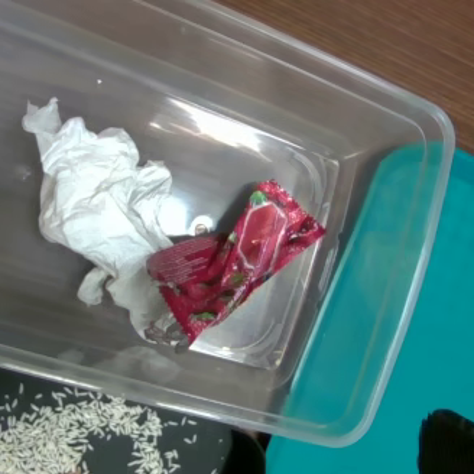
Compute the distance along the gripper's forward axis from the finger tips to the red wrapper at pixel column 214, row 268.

190 millimeters

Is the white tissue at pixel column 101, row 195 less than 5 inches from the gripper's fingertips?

no

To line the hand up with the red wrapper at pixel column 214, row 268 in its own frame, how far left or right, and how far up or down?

right 11 millimeters / down 60 millimeters

